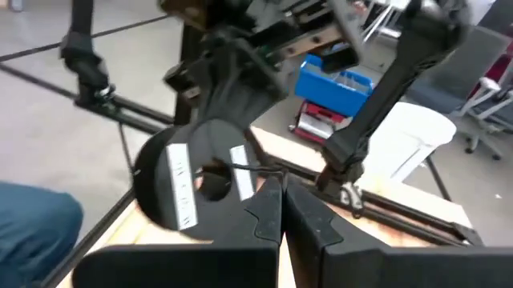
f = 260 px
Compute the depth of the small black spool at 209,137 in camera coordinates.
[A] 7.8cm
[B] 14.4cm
[B]
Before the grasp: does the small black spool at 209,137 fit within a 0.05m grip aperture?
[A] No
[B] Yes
[A]
